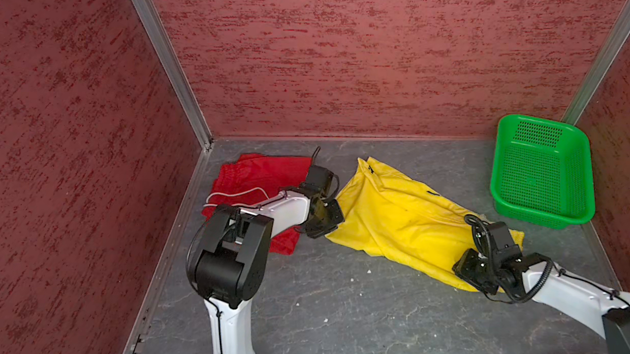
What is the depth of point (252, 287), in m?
0.555
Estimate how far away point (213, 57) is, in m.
1.044
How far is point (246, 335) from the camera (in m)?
0.628
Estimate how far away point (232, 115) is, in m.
1.199
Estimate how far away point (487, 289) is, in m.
0.826
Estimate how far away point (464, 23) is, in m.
0.953
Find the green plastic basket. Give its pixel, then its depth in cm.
(542, 174), 113.7 cm
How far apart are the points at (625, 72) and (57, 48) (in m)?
1.280
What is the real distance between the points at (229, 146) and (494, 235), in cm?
88.5
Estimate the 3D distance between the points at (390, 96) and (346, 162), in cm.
25.1
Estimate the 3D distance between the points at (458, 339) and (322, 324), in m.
0.313
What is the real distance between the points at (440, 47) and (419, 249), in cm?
54.9
